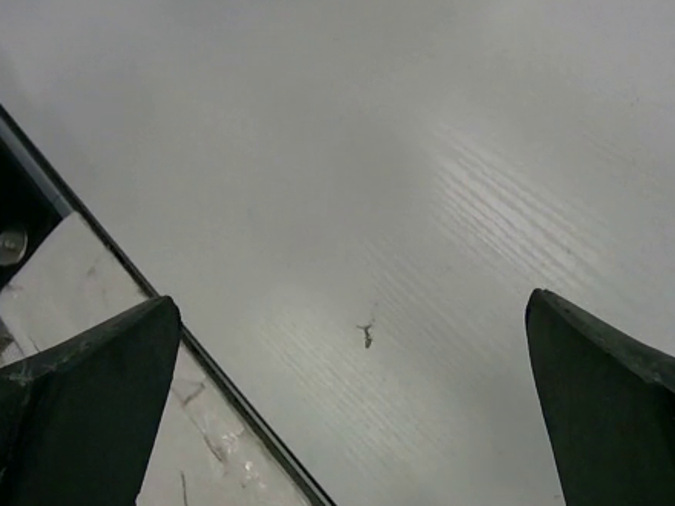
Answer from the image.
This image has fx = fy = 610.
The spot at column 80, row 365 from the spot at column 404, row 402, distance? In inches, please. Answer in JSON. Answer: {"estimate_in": 8.5}
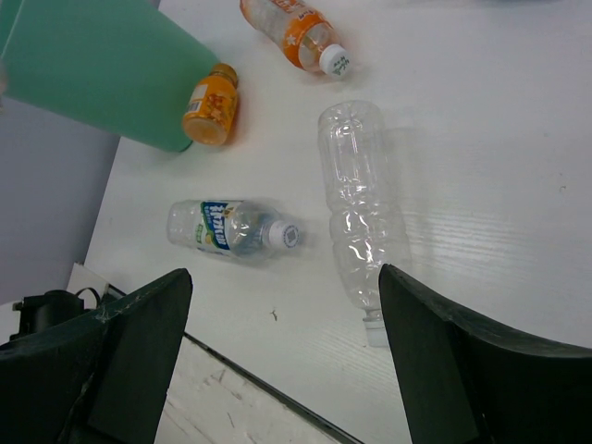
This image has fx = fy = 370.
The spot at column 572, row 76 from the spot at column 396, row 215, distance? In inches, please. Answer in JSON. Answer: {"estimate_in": 6.5}
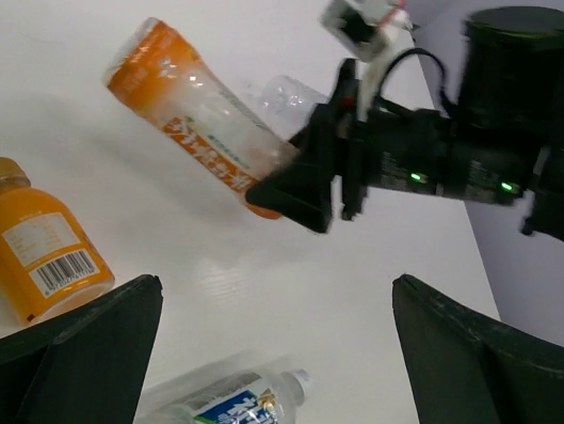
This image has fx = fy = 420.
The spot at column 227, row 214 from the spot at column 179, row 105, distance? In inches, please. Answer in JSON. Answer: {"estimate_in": 6.5}
